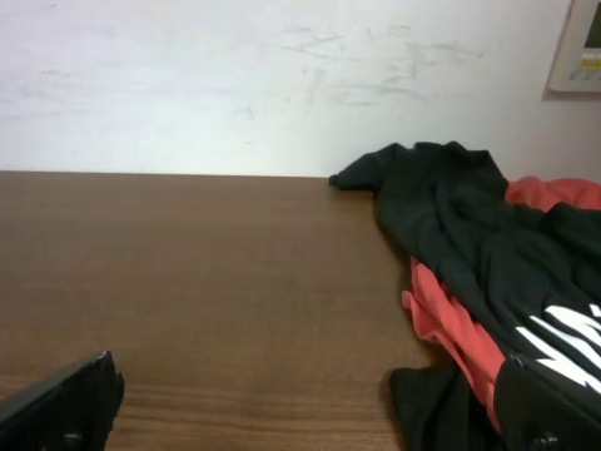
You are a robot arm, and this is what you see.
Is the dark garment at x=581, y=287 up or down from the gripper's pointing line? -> The gripper should go down.
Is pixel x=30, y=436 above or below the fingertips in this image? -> In the image, pixel x=30, y=436 is below the fingertips.
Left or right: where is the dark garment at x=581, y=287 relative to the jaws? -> Right, I think.
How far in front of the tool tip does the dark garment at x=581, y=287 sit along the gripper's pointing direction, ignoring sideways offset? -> Around 220 mm forward.
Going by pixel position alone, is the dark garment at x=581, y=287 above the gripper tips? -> Yes.
